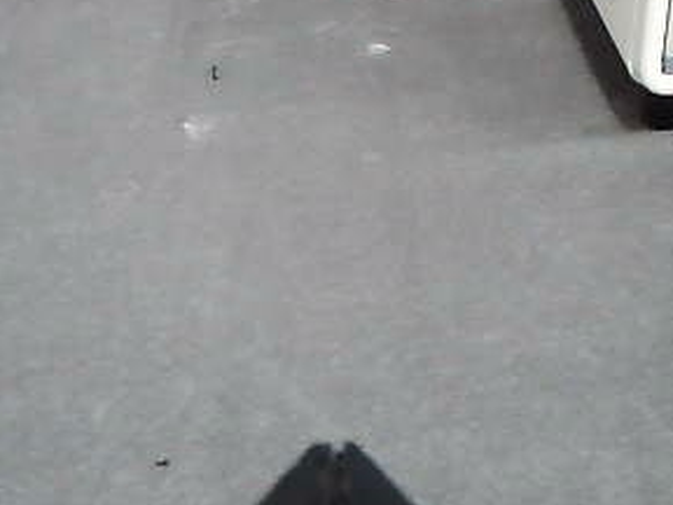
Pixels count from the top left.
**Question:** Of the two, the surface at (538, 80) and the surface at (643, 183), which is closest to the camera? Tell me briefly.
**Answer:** Looks like the surface at (643, 183).

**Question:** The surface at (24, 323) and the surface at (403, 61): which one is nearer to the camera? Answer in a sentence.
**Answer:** The surface at (24, 323) is closer.

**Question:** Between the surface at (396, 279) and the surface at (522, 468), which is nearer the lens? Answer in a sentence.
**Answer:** The surface at (522, 468) is closest.

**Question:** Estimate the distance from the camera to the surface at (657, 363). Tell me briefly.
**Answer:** About 0.300 m.

